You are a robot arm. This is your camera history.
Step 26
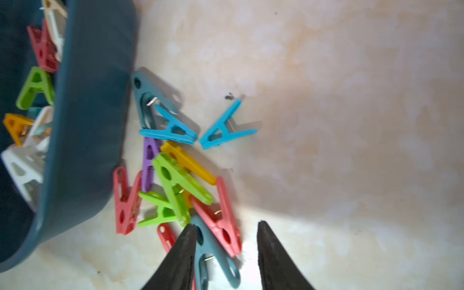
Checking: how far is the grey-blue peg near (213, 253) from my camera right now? about 12.8 cm
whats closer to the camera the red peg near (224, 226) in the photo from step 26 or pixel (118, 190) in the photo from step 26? the red peg near (224, 226) in the photo from step 26
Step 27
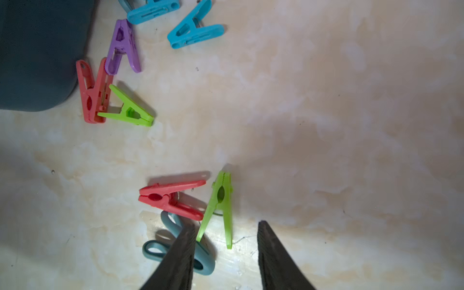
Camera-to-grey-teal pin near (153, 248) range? about 14.2 cm
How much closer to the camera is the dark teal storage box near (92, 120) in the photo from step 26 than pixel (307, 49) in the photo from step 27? 2.2 cm
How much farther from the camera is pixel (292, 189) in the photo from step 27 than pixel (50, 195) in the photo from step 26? 3.9 cm
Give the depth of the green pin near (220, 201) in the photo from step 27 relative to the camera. about 13.3 cm
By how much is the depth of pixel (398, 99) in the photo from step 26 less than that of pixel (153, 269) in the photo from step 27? 2.5 cm
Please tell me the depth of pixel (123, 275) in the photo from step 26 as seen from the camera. about 15.7 cm
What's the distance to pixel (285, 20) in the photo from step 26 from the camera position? about 14.2 cm
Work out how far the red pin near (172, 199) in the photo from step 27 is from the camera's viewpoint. about 14.0 cm
